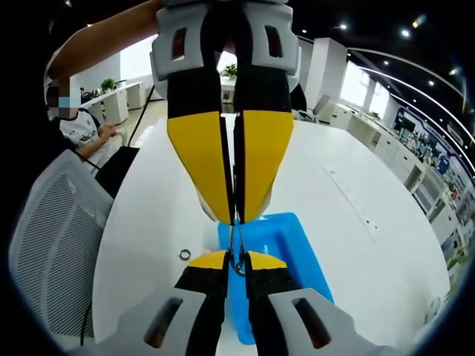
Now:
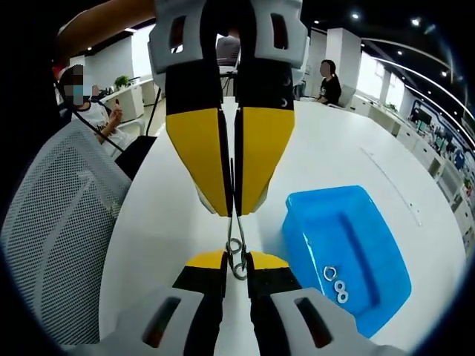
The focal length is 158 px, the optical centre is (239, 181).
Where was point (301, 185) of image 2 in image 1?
hidden
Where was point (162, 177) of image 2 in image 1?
[137, 199]
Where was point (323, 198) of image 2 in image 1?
[252, 224]
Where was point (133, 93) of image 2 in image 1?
[119, 97]
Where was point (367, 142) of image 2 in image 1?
[331, 159]
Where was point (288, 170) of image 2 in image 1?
hidden
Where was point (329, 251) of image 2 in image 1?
hidden
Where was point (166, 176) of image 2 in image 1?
[140, 198]
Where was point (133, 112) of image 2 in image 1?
[118, 116]
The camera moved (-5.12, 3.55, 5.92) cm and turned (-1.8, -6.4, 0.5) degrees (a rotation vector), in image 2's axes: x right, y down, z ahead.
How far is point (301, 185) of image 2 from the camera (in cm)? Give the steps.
Same point in image 1: hidden, so can't triangulate
Depth ~ 23.8 cm
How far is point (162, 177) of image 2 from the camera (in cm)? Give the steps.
Same point in image 1: (137, 199)
Lens distortion: too large to triangulate
Depth ~ 24.1 cm
